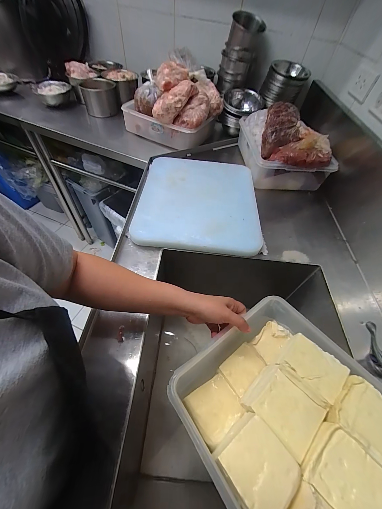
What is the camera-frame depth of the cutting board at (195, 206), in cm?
62.2
